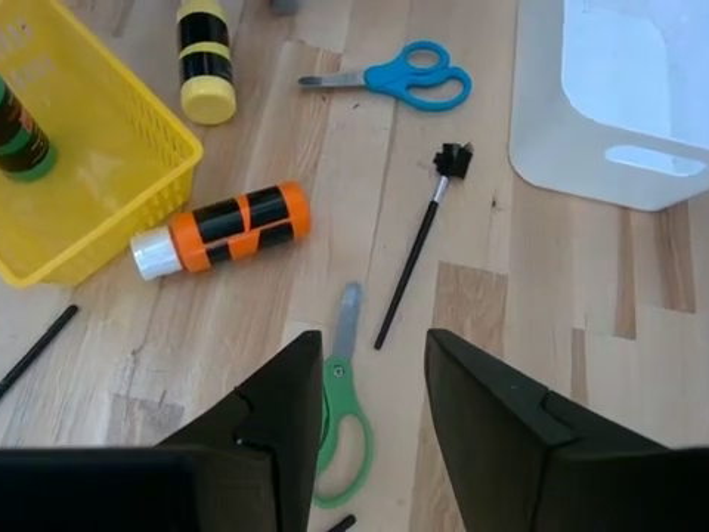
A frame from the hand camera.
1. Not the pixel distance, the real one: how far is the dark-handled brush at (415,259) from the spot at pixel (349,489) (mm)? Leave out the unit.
139
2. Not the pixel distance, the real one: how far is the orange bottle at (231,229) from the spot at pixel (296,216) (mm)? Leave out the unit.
37
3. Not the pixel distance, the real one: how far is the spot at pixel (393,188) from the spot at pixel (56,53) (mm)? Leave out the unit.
231
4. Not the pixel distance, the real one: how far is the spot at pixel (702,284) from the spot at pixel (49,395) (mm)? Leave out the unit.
412
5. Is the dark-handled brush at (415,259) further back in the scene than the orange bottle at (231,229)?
Yes.
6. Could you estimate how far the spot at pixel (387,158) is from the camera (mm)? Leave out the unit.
327
